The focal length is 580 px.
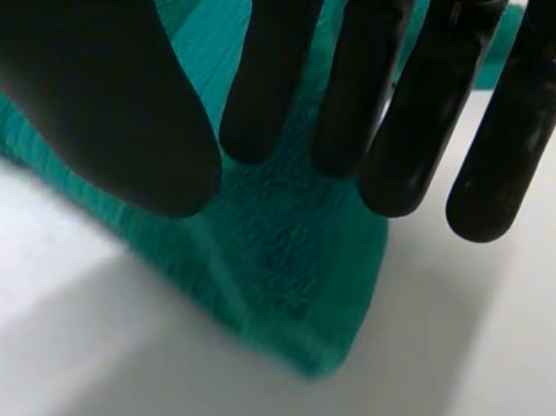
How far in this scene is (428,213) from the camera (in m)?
0.20

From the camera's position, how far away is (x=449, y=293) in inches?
6.81

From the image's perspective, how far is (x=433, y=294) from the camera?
0.17 m

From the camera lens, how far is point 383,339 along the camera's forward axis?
15.5 centimetres

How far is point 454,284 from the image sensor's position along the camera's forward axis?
6.95 inches

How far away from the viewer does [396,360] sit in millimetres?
151

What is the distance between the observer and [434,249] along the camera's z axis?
0.18 metres

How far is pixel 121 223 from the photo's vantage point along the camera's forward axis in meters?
0.16
